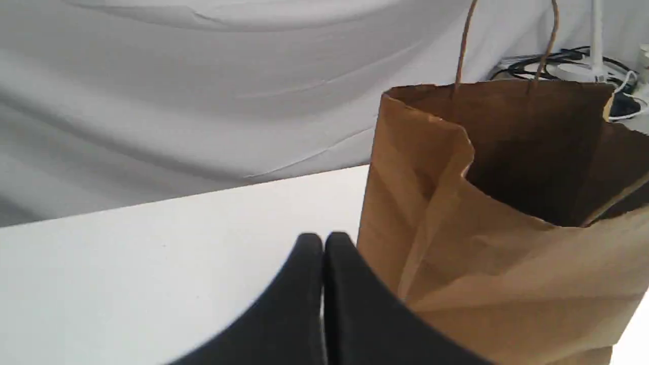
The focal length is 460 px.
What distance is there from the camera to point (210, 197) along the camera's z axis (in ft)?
2.217

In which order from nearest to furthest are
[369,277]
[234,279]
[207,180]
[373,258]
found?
1. [369,277]
2. [373,258]
3. [234,279]
4. [207,180]

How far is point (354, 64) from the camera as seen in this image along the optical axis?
4.331 ft

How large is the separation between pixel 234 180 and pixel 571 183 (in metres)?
1.046

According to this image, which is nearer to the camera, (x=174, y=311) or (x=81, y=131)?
(x=174, y=311)

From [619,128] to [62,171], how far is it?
3.755 ft

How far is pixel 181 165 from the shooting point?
1.238 metres

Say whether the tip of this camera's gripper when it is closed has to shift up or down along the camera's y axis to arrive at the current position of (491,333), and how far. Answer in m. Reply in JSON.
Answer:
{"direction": "down", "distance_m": 0.100}

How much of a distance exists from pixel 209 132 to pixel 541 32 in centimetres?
107.2

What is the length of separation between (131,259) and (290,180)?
0.253 meters

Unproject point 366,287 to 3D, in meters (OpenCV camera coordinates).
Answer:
(0.009, 0.025, 0.087)

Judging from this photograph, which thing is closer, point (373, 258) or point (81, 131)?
point (373, 258)

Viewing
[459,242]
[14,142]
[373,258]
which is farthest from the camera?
[14,142]

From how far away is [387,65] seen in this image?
1366 millimetres

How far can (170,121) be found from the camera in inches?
45.70

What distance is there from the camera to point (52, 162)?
3.580 feet

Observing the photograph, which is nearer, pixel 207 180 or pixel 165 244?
pixel 165 244

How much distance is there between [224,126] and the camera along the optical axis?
123.7 centimetres

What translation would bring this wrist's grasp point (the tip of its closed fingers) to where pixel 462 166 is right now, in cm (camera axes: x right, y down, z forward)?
(8.7, -2.3, 16.1)

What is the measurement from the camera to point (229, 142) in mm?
1269

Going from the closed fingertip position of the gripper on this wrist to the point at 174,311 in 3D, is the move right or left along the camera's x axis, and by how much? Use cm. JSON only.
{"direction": "left", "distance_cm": 16.2}

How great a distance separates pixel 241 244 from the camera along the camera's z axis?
0.595 metres

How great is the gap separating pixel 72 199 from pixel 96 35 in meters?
0.434

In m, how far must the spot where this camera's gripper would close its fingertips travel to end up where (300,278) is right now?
0.032

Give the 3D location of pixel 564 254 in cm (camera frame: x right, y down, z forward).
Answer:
(14.6, 5.9, 27.5)

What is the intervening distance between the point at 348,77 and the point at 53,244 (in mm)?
925

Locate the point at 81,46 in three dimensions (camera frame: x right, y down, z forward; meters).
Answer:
(-0.502, -0.231, 0.975)
